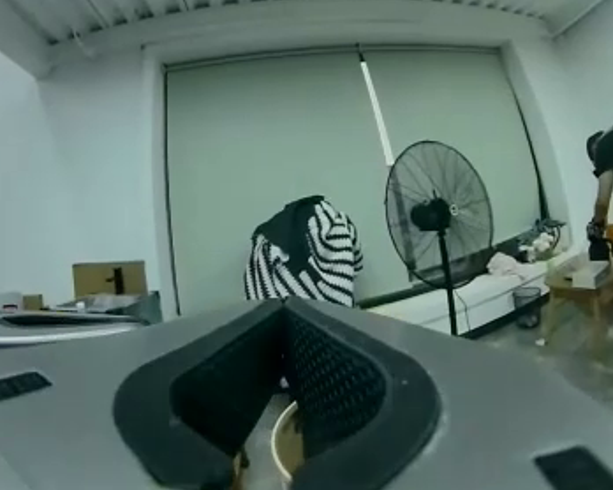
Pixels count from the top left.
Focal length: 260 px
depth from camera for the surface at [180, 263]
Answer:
Looks like 184.0cm.
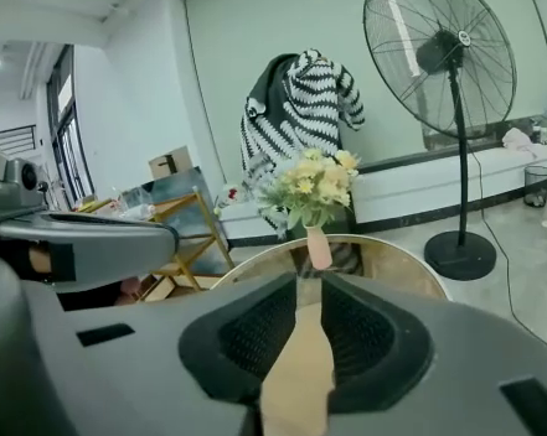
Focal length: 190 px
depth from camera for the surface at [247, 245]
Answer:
Looks like 171.5cm.
